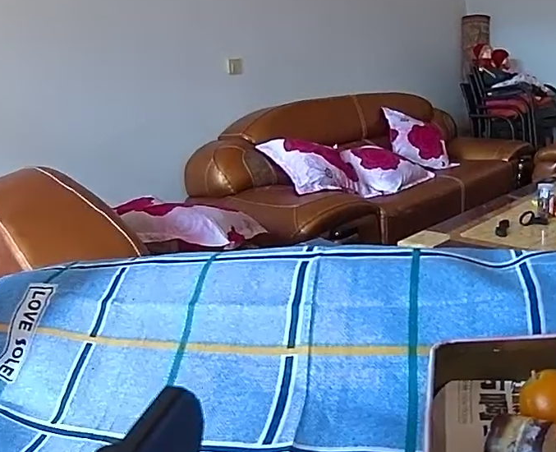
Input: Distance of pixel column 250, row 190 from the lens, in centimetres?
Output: 236.8cm
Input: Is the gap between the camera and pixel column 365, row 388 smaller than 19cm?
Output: No
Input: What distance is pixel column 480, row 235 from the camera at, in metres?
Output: 1.463m
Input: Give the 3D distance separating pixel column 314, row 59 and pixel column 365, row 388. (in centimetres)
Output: 300.3cm
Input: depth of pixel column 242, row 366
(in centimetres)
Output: 31.6cm
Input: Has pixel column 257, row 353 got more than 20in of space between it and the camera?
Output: No
